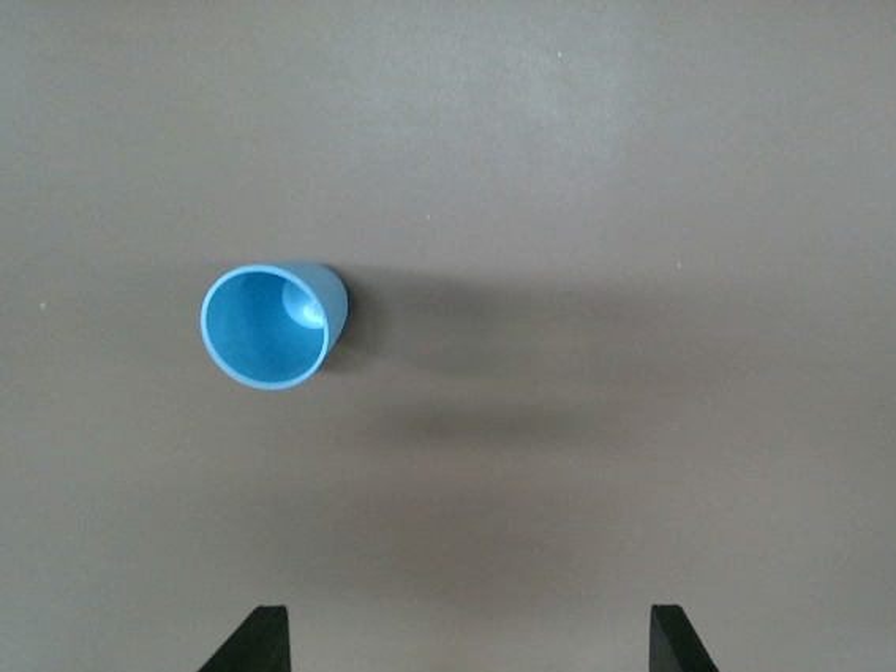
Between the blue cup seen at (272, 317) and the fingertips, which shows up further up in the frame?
The blue cup seen at (272, 317).
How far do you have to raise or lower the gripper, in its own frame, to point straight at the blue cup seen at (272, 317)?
Up 3.5 inches.
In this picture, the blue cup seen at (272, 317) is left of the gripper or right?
Left.
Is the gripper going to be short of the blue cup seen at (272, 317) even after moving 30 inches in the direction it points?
No.
